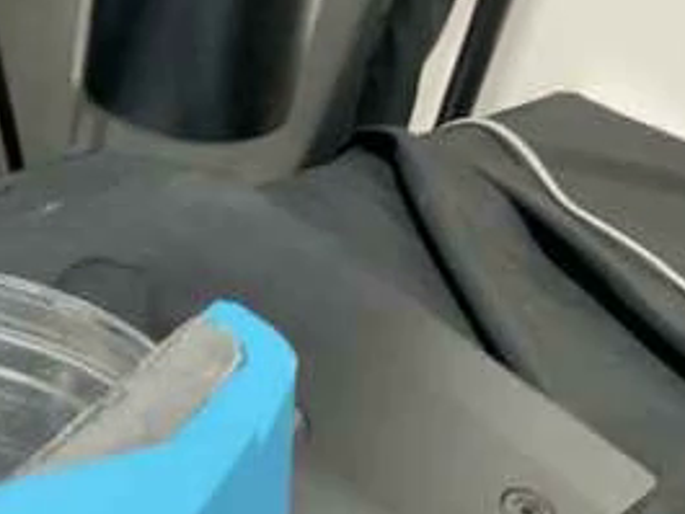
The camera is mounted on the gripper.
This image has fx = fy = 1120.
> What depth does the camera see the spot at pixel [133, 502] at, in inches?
3.3
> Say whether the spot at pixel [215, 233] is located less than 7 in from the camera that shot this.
no
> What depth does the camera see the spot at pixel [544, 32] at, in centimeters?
102.4
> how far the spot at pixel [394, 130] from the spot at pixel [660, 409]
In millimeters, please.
292
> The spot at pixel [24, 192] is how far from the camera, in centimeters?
31.7
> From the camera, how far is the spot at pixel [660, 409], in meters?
0.640
